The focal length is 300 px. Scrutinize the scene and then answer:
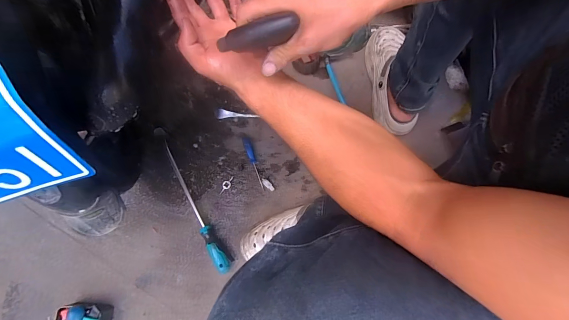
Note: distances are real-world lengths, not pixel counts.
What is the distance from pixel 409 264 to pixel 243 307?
146 millimetres

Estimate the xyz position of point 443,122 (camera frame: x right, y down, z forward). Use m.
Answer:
(0.417, -0.099, 0.776)

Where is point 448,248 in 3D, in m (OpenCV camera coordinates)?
(0.124, 0.067, 0.224)

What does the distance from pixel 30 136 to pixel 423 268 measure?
33.9cm

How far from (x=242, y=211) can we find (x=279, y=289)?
486mm

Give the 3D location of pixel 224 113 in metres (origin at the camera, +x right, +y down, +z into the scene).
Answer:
(-0.149, -0.116, 0.733)

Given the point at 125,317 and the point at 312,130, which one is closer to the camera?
the point at 312,130

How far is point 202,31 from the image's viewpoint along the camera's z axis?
397mm

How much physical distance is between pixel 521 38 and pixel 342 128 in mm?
271

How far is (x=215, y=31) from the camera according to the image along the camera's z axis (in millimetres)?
398

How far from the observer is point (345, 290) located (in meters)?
0.20

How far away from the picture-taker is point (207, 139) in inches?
28.11

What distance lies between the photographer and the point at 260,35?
0.937ft

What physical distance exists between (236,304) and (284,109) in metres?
0.22

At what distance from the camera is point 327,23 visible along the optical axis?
28.2 centimetres

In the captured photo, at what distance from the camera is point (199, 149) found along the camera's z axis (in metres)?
0.70

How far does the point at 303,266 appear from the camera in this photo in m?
0.22

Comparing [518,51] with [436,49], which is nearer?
[518,51]

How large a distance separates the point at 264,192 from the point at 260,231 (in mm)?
106

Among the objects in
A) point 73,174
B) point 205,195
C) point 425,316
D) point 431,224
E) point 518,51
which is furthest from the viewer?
point 205,195

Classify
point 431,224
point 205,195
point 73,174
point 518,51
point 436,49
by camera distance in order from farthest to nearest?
point 205,195 > point 436,49 > point 518,51 > point 73,174 > point 431,224

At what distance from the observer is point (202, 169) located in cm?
69.0
